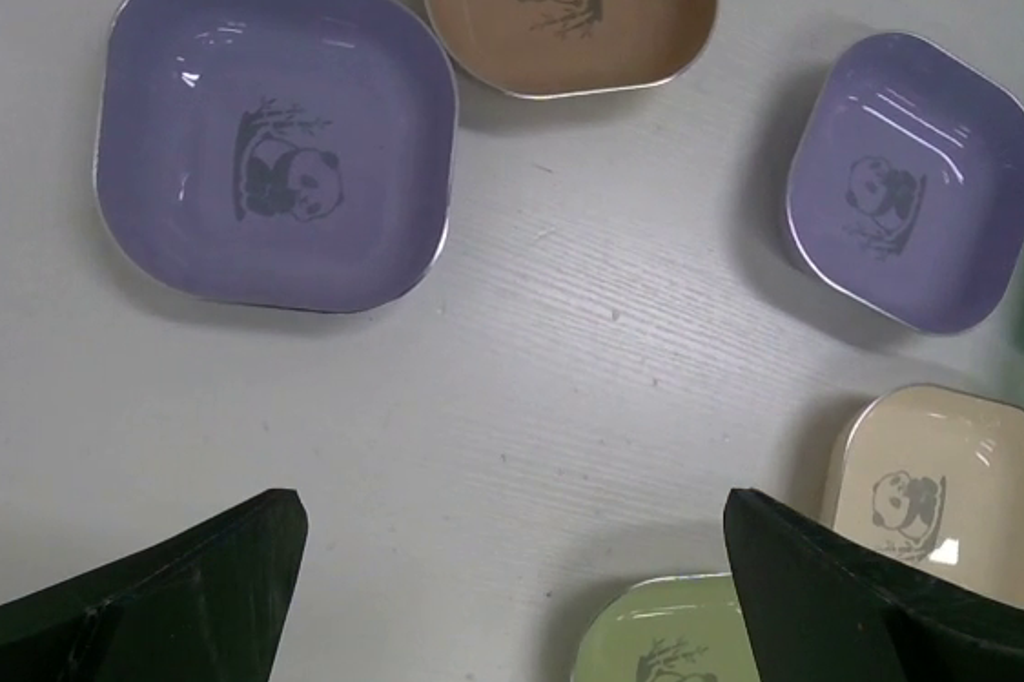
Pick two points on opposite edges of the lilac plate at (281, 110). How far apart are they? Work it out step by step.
Real size: about 14.2 cm
Opposite edges: (100, 121), (451, 160)
Size in pixels = sqrt((451 - 100)^2 + (160 - 121)^2) = 353 px
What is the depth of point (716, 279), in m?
0.378
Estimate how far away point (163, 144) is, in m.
0.313
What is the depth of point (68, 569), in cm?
31.3
